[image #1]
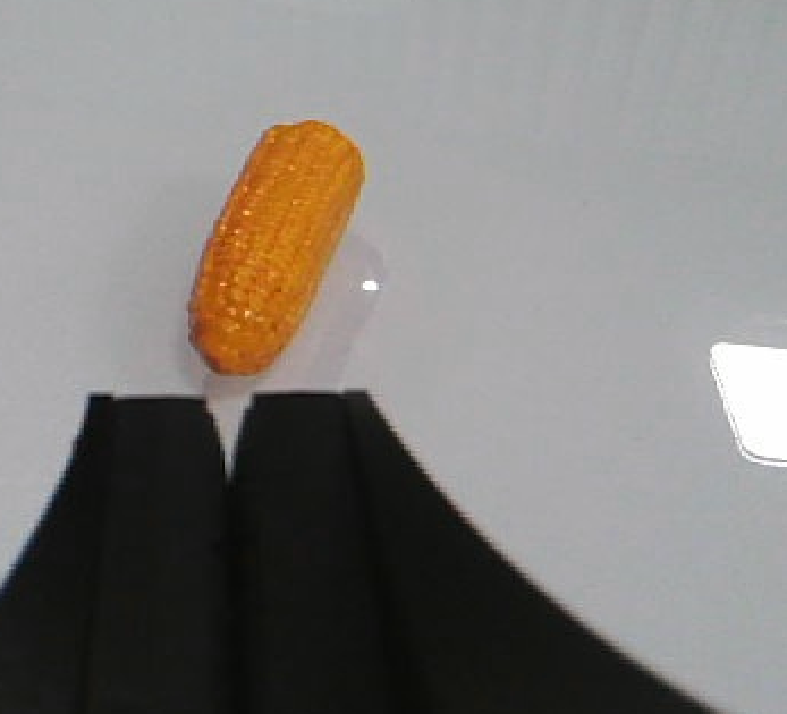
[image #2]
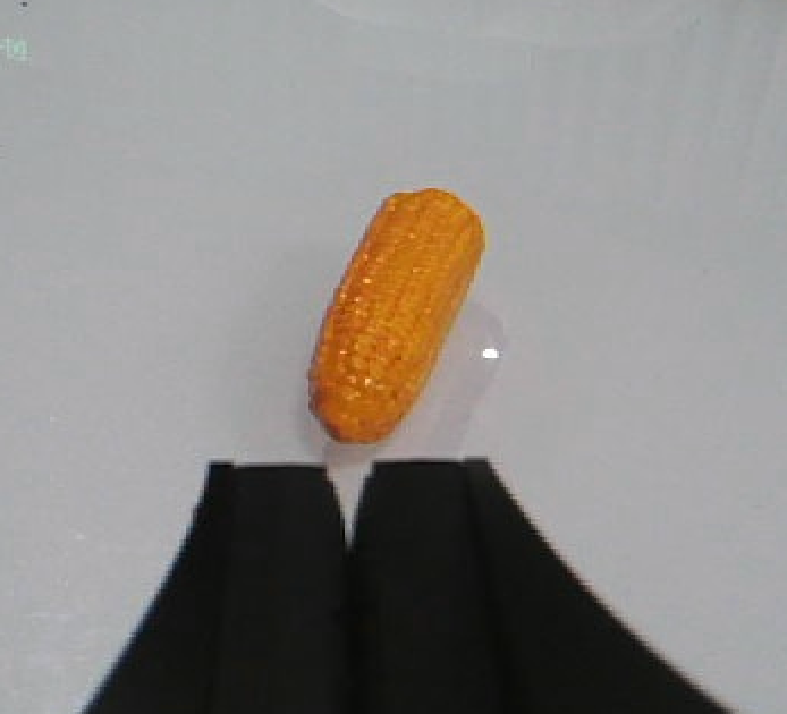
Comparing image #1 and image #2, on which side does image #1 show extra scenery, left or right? right
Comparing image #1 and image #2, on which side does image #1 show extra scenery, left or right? right
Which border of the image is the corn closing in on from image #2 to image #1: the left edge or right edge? left edge
